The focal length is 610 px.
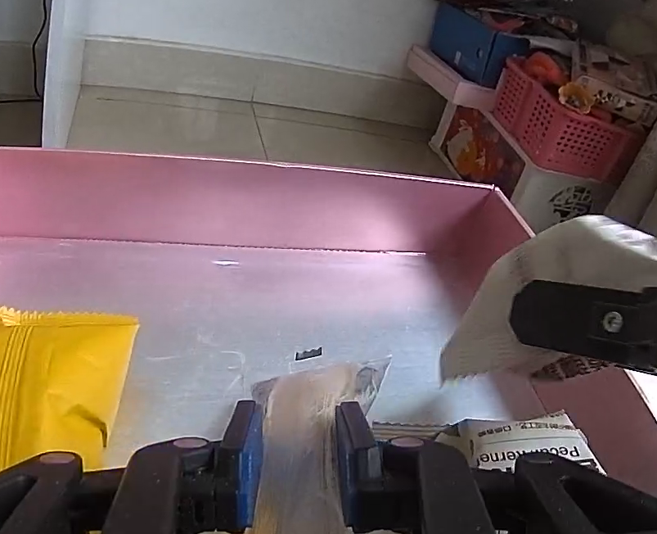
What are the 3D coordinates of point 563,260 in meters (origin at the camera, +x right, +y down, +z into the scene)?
(0.070, -0.002, 0.172)

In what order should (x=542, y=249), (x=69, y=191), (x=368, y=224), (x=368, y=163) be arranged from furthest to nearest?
(x=368, y=163)
(x=368, y=224)
(x=69, y=191)
(x=542, y=249)

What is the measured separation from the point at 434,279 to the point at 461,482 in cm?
20.9

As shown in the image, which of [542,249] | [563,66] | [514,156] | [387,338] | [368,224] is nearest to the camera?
[542,249]

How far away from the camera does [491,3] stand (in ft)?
3.180

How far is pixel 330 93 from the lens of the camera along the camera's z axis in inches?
44.95

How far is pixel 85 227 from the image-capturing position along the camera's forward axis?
0.795 feet

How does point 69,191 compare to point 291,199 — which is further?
point 291,199

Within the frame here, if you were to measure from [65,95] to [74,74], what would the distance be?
13.1 cm

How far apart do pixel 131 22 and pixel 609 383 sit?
3.236 feet

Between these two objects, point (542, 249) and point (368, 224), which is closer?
point (542, 249)

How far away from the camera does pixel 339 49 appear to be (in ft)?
3.595

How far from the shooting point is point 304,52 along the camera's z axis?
1.086m

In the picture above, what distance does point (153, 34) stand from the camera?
3.234 ft

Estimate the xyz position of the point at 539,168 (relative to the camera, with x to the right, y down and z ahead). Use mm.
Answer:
(324, -151, 889)

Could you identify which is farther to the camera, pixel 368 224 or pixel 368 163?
pixel 368 163

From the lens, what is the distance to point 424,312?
27.3 cm

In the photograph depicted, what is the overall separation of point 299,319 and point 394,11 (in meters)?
0.972

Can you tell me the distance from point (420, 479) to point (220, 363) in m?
0.138

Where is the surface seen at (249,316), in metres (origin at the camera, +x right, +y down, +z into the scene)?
(-0.031, 0.020, 0.241)

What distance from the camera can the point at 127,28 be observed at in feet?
3.165

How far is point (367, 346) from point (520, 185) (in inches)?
29.94

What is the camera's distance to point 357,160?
1.055 meters
